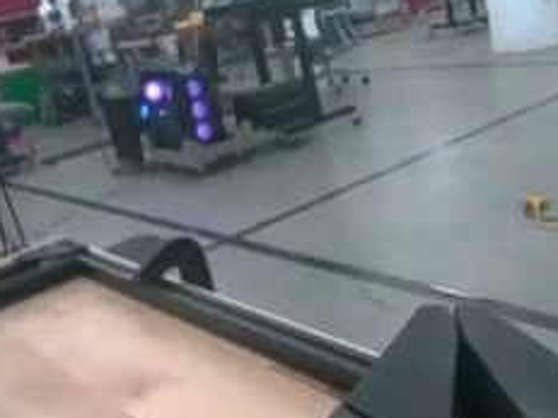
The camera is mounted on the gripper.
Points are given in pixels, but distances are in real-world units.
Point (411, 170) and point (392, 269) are 4 feet apart.
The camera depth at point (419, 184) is 12 feet.
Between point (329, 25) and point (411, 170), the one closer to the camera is point (411, 170).
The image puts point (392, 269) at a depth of 9 feet.
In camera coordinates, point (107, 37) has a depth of 18 feet.
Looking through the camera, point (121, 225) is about 13 feet away.
